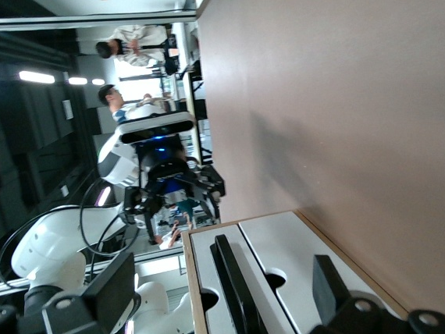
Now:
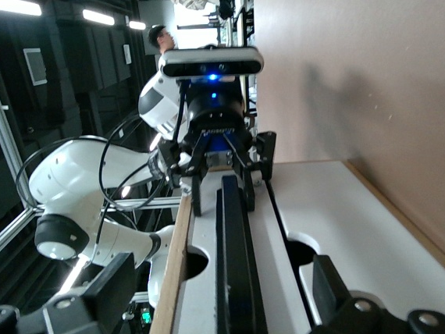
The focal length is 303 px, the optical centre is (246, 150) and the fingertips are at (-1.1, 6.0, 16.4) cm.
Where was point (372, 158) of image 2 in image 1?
[318, 208]
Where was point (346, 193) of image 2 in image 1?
[300, 237]
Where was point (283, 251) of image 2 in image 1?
[264, 281]
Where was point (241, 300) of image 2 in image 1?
[250, 308]
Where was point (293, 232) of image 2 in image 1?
[268, 268]
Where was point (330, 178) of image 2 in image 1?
[286, 225]
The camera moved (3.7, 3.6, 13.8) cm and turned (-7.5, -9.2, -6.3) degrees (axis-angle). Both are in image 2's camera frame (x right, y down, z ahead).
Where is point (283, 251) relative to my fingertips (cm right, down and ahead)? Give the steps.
Same point in image 1: (264, 281)
Lens distortion: small
Corrected for the turn = (264, 281) rotated by (7.5, 9.2, 6.3) degrees = (300, 242)
Disparity in x = 300 - 283 = 17 px
Pixels from centre = 300 - 246 = 54 px
Depth = (focal length · move right - pixels from centre · move ahead) / disparity = (303 · 3.7 - 54 · 13.8) / 17 = (1121.1 - 745.2) / 17 = 375.9 / 17 = 22.1 cm
Right of the camera = (x - centre x) · depth / focal length = (283 - 246) · 22.1 / 303 = 2.7 cm
Down from the camera = (y - centre y) · depth / focal length = (251 - 150) · 22.1 / 303 = 7.4 cm
From the fingertips = (right, down, depth) - fingertips = (2.7, 7.4, 22.1) - (-1.1, 6.0, 16.4) = (3.8, 1.4, 5.7) cm
Is that point where the fingertips would close? no
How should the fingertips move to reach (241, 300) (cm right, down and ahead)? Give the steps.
Same point in image 1: (250, 308)
Lens distortion: small
Corrected for the turn = (250, 308) rotated by (7.5, 9.2, 6.3) degrees = (283, 264)
Disparity in x = 283 - 241 = 42 px
Pixels from centre = 283 - 246 = 37 px
Depth = (focal length · move right - pixels from centre · move ahead) / disparity = (303 · 3.7 - 37 · 13.8) / 42 = (1121.1 - 510.6) / 42 = 610.5 / 42 = 14.5 cm
Right of the camera = (x - centre x) · depth / focal length = (241 - 246) · 14.5 / 303 = -0.2 cm
Down from the camera = (y - centre y) · depth / focal length = (300 - 150) · 14.5 / 303 = 7.2 cm
From the fingertips = (right, down, depth) - fingertips = (-0.2, 7.2, 14.5) - (-1.1, 6.0, 16.4) = (0.9, 1.2, -1.9) cm
Is that point where the fingertips would close? maybe
